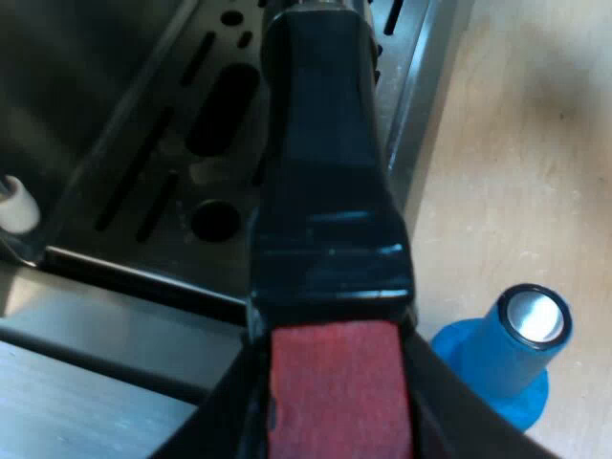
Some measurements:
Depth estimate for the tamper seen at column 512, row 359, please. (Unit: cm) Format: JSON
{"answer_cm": 19.4}
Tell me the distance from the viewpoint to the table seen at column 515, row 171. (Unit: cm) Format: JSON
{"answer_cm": 30.9}
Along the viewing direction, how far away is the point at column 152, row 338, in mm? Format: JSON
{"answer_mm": 198}
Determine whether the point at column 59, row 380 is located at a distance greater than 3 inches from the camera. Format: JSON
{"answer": true}
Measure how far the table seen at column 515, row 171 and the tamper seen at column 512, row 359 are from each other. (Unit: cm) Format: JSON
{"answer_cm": 14.4}
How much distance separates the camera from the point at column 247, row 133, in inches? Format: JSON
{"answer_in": 9.6}
